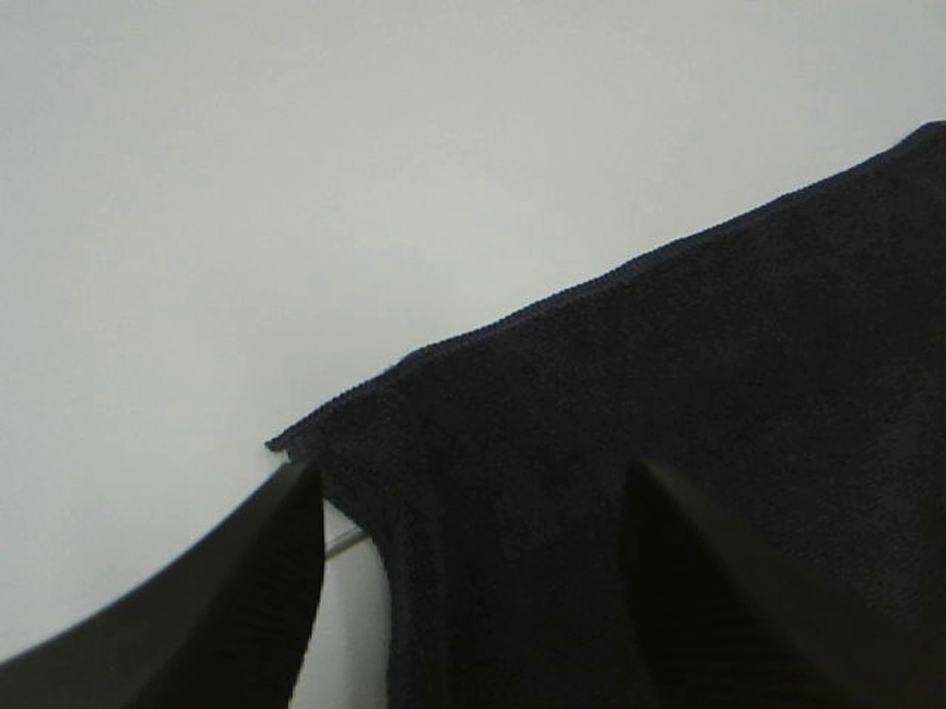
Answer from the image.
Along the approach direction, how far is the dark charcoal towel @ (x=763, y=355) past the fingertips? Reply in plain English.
Close to 9.3 cm.
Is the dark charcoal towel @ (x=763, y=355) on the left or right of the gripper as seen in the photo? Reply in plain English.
I'm going with right.
